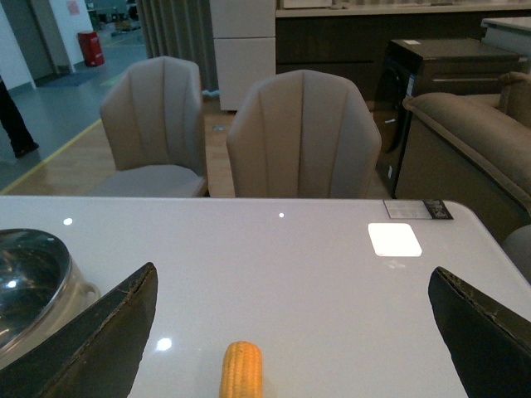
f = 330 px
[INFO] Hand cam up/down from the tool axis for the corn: Down.
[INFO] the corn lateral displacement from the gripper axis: 3.5 centimeters to the left.
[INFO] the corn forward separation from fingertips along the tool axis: 16.1 centimeters.
